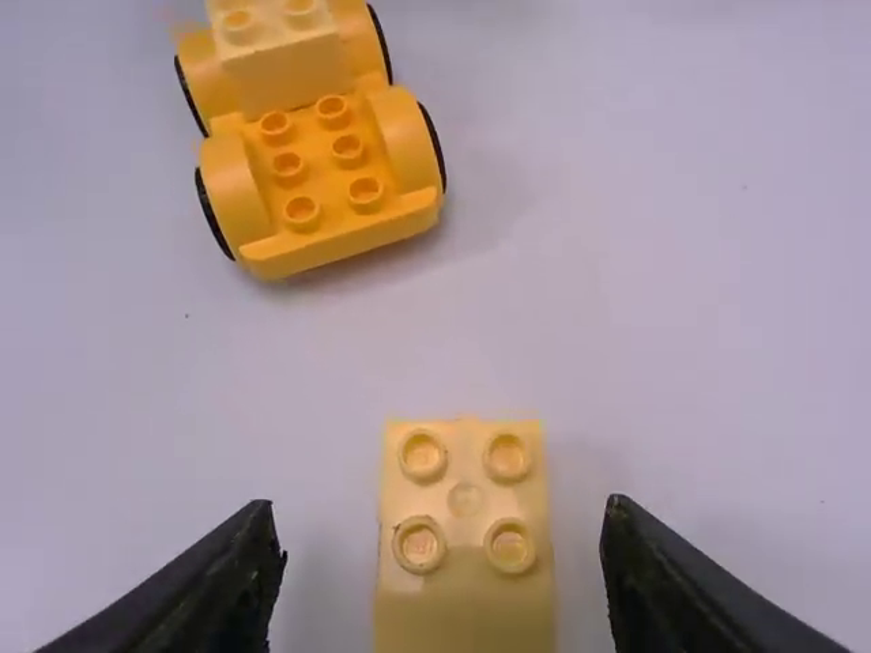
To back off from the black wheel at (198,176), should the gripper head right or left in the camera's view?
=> right
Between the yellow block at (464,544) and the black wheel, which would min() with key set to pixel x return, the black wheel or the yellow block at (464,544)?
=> the black wheel
